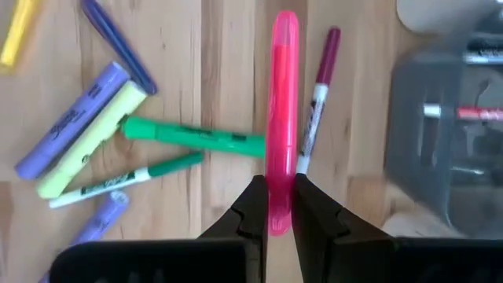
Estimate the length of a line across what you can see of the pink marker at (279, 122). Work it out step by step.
Actual size ~ 1.1 cm
Edges: (268, 122), (296, 124)
Size in pixels = sqrt((296 - 268)**2 + (124 - 122)**2) = 28 px
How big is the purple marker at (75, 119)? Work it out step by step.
Actual size ~ 12.1 cm
Edges: (21, 178), (123, 68)
Size in pixels = sqrt((123 - 21)**2 + (178 - 68)**2) = 150 px
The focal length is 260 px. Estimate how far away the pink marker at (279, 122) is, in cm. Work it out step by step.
Depth = focal length * actual size / size in pixels = 260 * 1.1 / 28 = 10.2 cm
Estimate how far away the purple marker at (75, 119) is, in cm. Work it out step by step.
Depth = focal length * actual size / size in pixels = 260 * 12.1 / 150 = 21.0 cm
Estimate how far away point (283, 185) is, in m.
0.098
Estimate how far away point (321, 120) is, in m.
0.226
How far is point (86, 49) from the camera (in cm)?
20.9
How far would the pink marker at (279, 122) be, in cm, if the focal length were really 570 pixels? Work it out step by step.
Depth = focal length * actual size / size in pixels = 570 * 1.1 / 28 = 22.4 cm
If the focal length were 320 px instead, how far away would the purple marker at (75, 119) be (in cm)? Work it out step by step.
Depth = focal length * actual size / size in pixels = 320 * 12.1 / 150 = 25.8 cm
